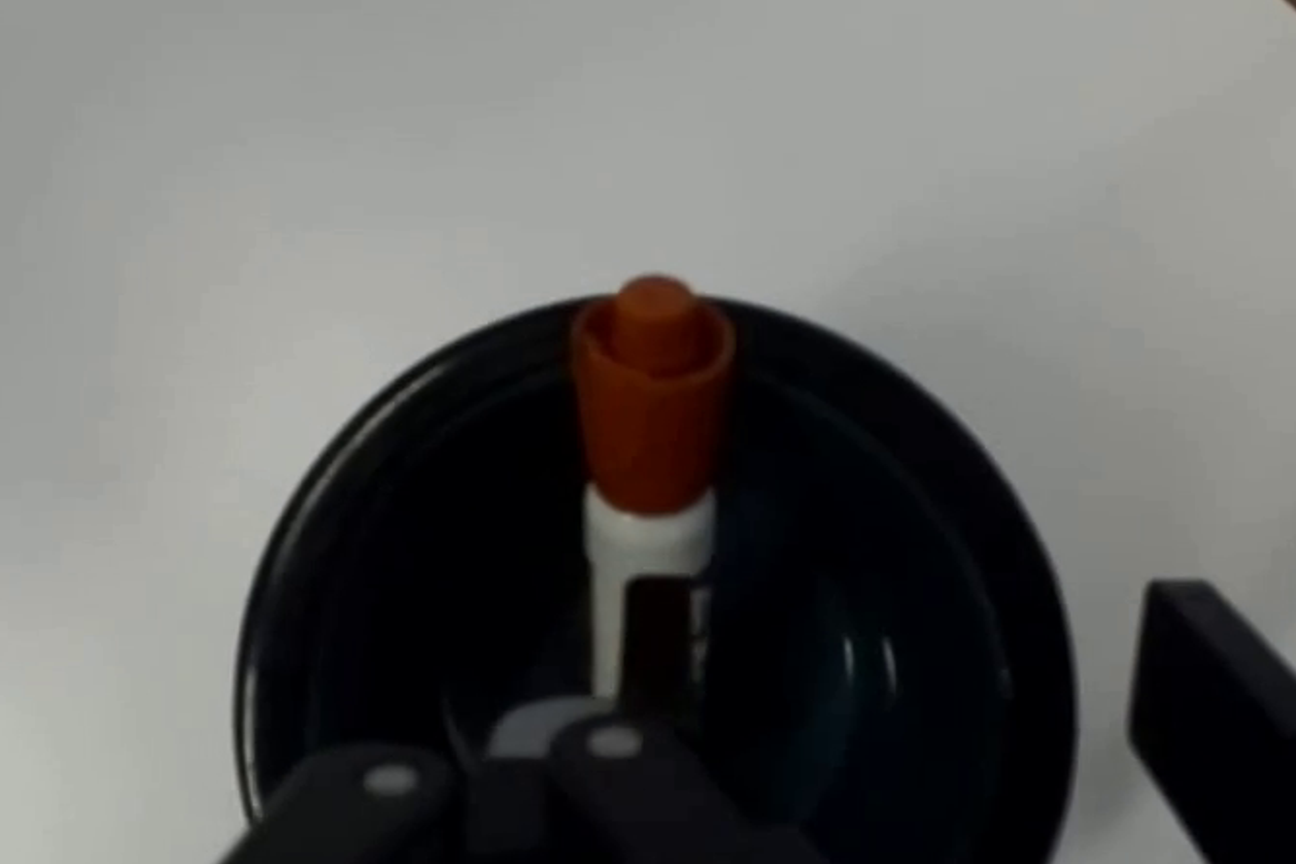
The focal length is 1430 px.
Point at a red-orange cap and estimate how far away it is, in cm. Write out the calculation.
Pixel: (655, 342)
Edge pixels: (653, 276), (653, 513)
Size in pixels = 513 − 276 = 237 px
Real size ≈ 2.9 cm
Depth = focal length × real size ÷ size in pixels = 1430 × 2.9 ÷ 237 = 17.5 cm
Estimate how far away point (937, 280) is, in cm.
27.6
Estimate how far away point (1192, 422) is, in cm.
27.6
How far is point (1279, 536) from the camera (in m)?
0.275
